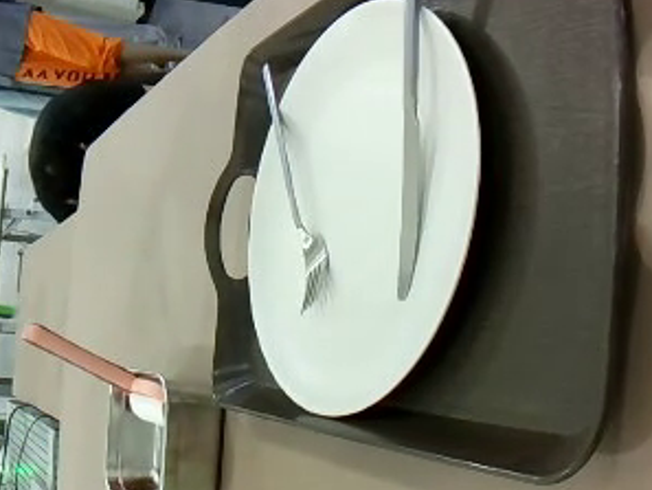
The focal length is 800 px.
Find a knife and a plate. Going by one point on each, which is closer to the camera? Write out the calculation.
Knife: at (411, 198), depth ≈ 42.8 cm
Plate: at (336, 357), depth ≈ 48.2 cm
Depths: 42.8 < 48.2
Closer: knife
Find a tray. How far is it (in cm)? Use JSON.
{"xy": [508, 396], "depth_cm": 37.6}
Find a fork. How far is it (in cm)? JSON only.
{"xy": [312, 247], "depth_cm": 52.4}
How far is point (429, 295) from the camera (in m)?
0.41
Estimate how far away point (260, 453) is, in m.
0.60
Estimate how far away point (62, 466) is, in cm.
121.4
